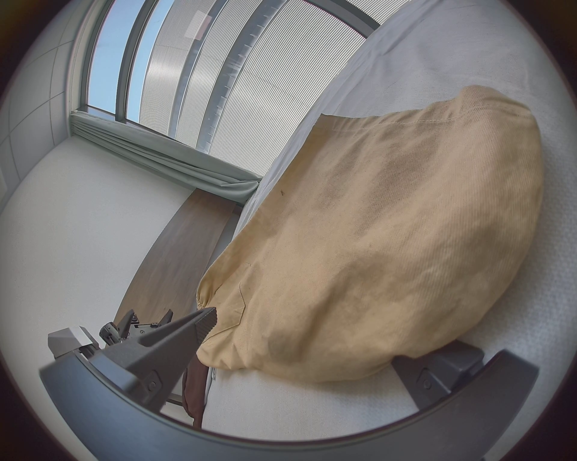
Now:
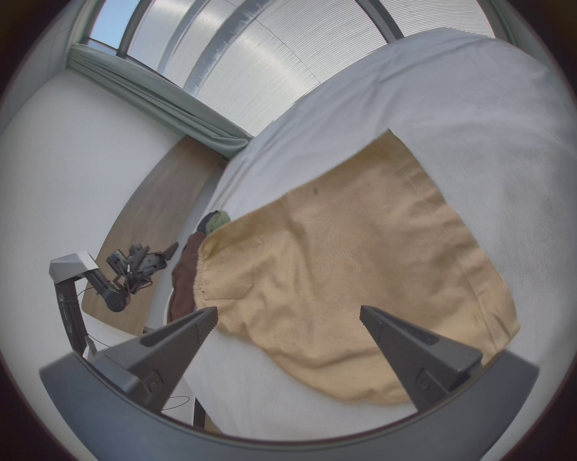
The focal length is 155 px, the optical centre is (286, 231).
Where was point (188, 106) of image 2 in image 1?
[192, 159]
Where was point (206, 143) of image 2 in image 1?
[216, 193]
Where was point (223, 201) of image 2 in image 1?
hidden
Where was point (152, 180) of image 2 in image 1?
[166, 238]
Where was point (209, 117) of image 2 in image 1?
[214, 166]
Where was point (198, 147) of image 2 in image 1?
[210, 198]
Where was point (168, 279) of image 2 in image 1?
hidden
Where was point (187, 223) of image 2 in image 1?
hidden
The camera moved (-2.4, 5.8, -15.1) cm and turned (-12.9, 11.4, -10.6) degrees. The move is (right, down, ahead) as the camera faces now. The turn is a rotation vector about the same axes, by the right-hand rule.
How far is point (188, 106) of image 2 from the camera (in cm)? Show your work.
In image 1: (192, 159)
Lens distortion: too large to triangulate
Depth ≈ 84.9 cm
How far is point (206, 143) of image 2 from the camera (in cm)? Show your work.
In image 1: (216, 193)
Lens distortion: too large to triangulate
Depth ≈ 107.3 cm
